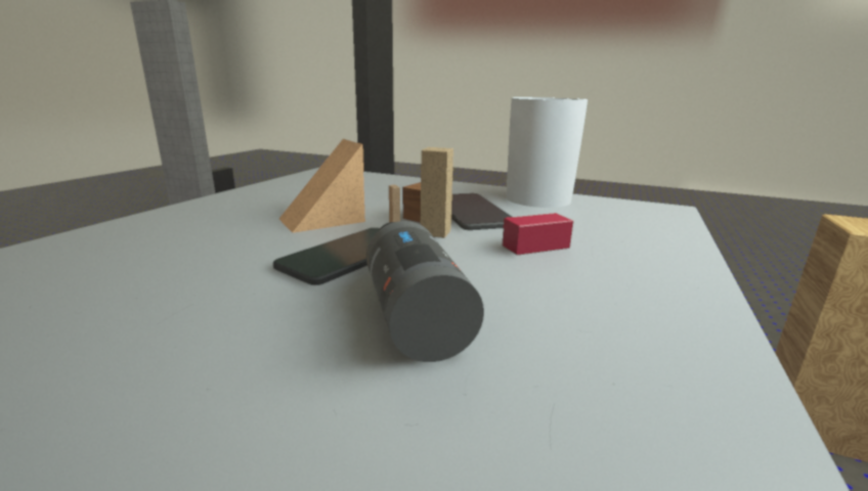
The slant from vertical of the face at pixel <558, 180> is 2 degrees.
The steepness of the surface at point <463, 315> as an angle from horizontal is 90 degrees.
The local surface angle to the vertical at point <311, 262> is 90 degrees.
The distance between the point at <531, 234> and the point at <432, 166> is 5.2 inches.
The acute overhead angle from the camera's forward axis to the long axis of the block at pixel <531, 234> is 68 degrees.
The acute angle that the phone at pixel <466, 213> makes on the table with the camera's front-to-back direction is 15 degrees.
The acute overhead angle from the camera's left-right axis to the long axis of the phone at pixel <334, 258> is 53 degrees.
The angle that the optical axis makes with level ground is 20 degrees.
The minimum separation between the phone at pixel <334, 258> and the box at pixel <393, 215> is 0.3 inches.
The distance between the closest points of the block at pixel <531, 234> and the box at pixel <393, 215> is 4.8 inches.
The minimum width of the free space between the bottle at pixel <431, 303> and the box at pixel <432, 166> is 3.5 inches.
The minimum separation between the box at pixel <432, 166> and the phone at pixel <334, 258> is 1.0 inches.
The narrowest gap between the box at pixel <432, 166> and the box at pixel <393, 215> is 1.0 inches.
